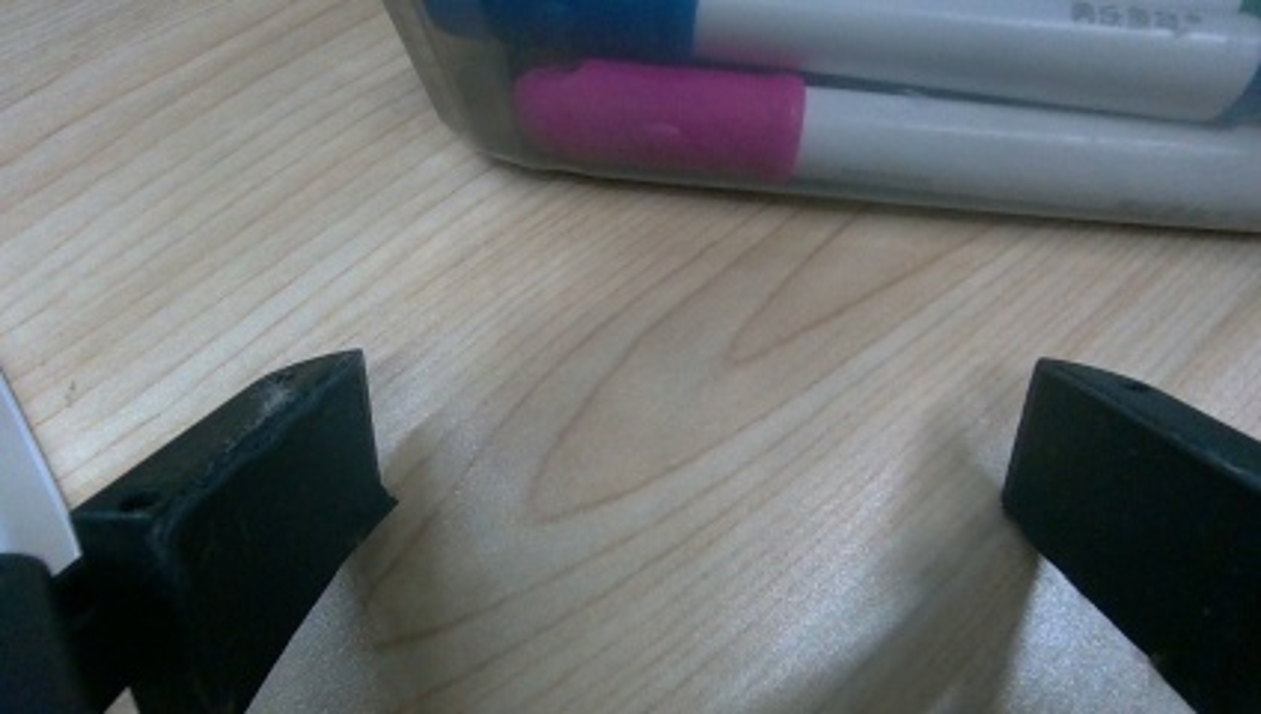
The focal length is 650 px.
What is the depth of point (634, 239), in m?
0.118
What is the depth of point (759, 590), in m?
0.093
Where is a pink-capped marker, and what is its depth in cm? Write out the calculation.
Pixel: (623, 114)
Endpoints: (884, 188), (893, 96)
Apparent size = sqrt((893 - 884)^2 + (188 - 96)^2) = 92 px
True size ≈ 1.4 cm
Distance = focal length * true size / apparent size = 650 * 1.4 / 92 = 9.9 cm
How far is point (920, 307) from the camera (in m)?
0.113
